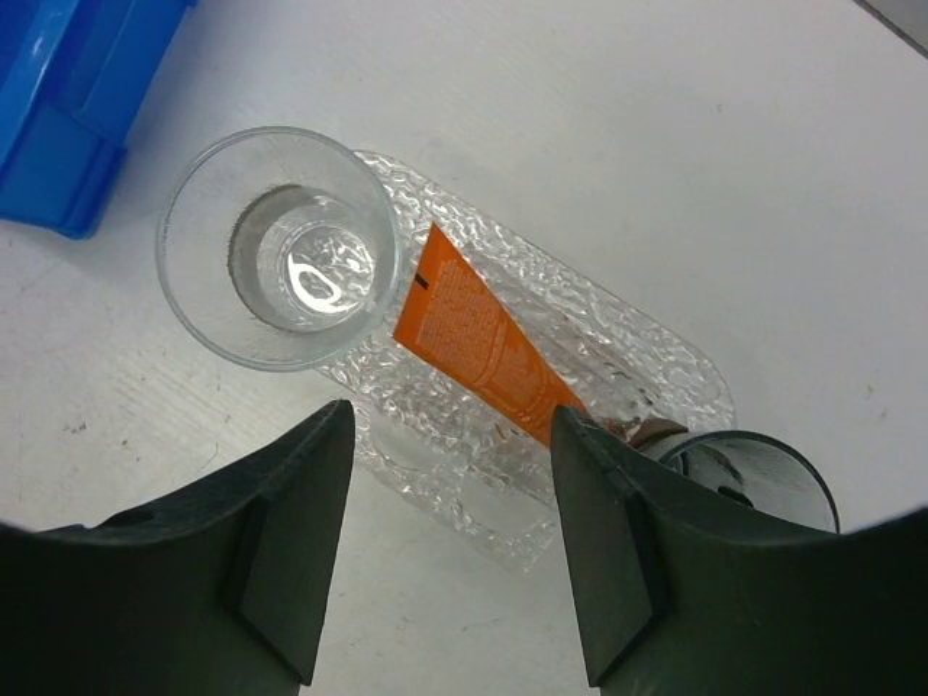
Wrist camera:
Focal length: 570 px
Query: In 3D, how far are the fingertips from the blue bin near (79, 58) (millimetres)? Leave out the unit.
Result: 222
Query: how far ahead of the gripper tips is the orange toothpaste tube near (456, 325) along its axis
(Unit: millimetres) Leave out the unit.
Result: 53
